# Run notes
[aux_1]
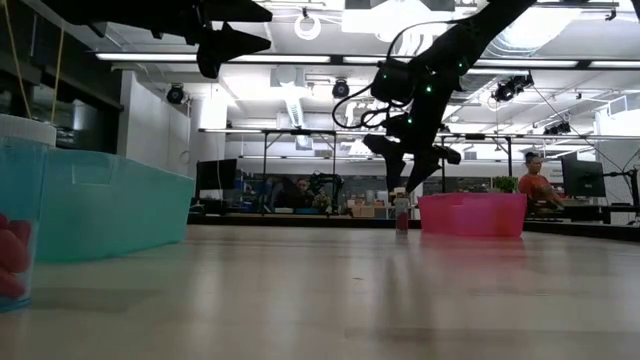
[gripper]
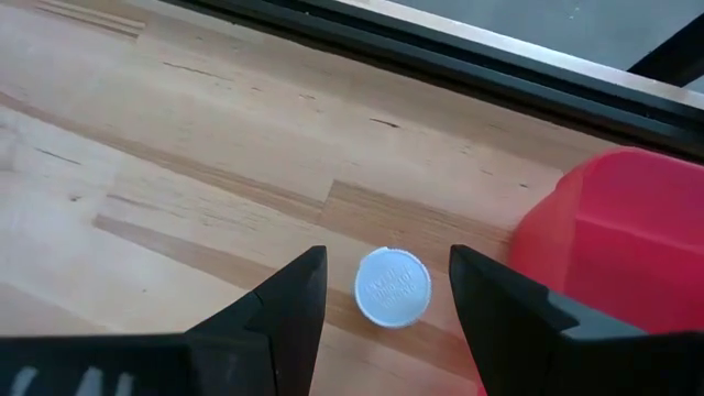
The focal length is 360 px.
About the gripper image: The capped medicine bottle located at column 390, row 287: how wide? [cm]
2.6 cm

